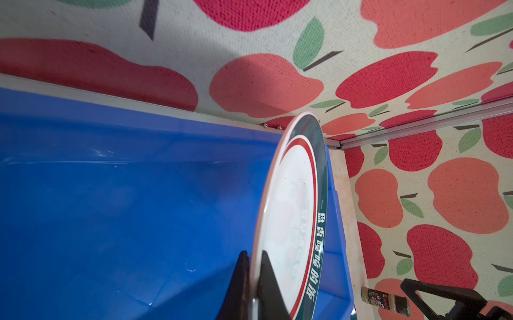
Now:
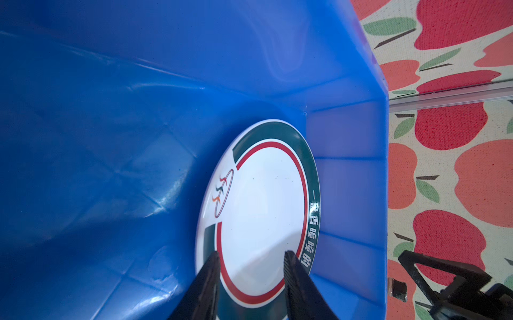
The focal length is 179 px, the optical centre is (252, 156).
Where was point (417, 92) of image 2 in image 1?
[382, 127]
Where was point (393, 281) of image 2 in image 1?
[395, 297]
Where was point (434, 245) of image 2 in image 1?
[430, 259]
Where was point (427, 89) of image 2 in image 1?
[388, 124]
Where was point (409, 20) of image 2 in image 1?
[337, 100]
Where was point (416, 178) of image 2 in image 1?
[400, 198]
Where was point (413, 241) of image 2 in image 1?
[410, 257]
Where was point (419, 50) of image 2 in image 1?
[358, 108]
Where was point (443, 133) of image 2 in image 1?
[412, 157]
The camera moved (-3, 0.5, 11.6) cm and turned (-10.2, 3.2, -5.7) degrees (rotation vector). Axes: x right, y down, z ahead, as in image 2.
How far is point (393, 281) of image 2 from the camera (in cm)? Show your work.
Match in image 1: (395, 297)
Lens distortion: small, but non-square pixels can throw off triangulation
Depth ≈ 45.5 cm
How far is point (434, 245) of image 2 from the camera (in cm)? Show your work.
Match in image 1: (430, 259)
Lens distortion: small, but non-square pixels can throw off triangulation
Depth ≈ 49.1 cm
